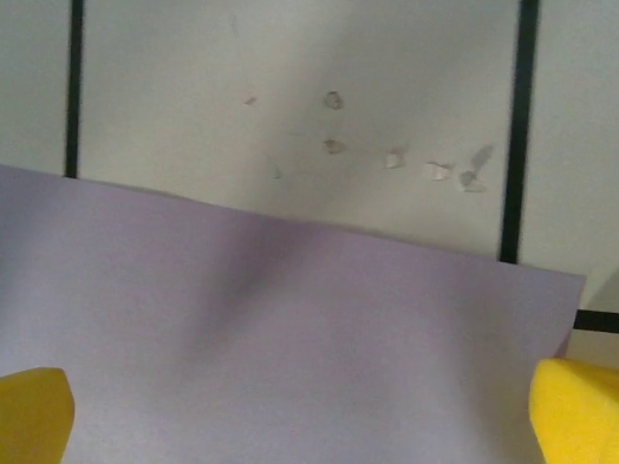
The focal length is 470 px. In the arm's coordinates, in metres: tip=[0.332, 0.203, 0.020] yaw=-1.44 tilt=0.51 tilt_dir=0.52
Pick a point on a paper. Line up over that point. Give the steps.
Paper: at (243, 353)
Going straight down, the gripper lands at: (306, 373)
Error right in the picture ≈ -0.015 m
Error up in the picture ≈ 0.004 m
Picture right, in the arm's axes = (cos(yaw), sin(yaw)) = (cos(-1.44), sin(-1.44)) = (0.130, -0.991)
Picture up, in the arm's axes = (-sin(yaw), cos(yaw)) = (0.991, 0.130)
Move = error right × picture right + error up × picture up = -0.015 × (0.130, -0.991) + 0.004 × (0.991, 0.130) = (0.002, 0.015) m
Goal = tip + move = (0.332, 0.203) + (0.002, 0.015) = (0.334, 0.218) m
Distance to move = √(0.002² + 0.015²) = 0.015 m
Lined up before the move (within 0.02 m)? 0.015 < 0.02, so yes
